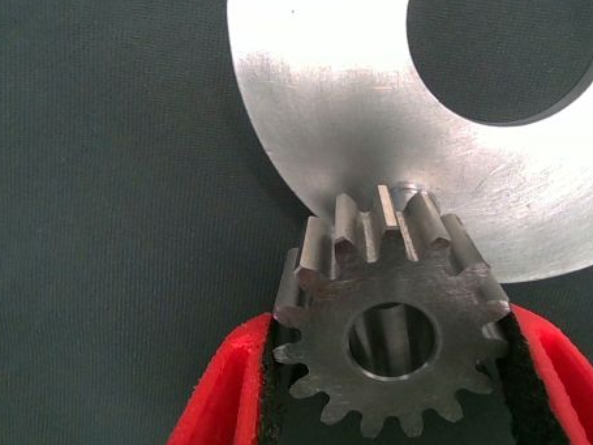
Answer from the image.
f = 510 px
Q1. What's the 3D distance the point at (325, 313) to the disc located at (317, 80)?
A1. About 2.5 inches apart.

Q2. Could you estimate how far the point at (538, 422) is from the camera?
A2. 2.8 inches from the camera.

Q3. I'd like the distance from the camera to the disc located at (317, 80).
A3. Looks like 4.9 inches.

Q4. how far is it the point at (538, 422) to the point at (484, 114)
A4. 3.2 inches or so.

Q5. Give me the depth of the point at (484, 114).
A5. 5.0 inches, roughly.

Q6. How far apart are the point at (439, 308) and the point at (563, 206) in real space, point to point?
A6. 2.6 inches

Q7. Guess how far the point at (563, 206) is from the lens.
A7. 4.9 inches or so.

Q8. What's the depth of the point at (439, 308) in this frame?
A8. 3.2 inches.

